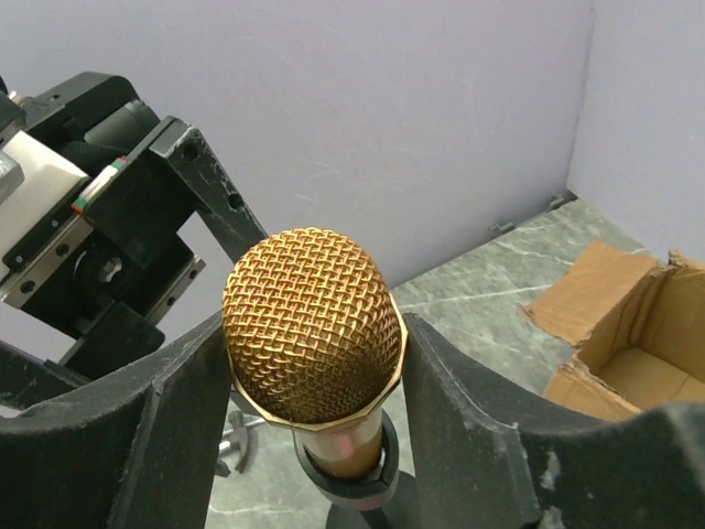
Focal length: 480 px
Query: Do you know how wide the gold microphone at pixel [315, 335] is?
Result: About 1.9 in.
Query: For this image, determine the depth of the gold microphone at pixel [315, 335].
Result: About 4.6 in.
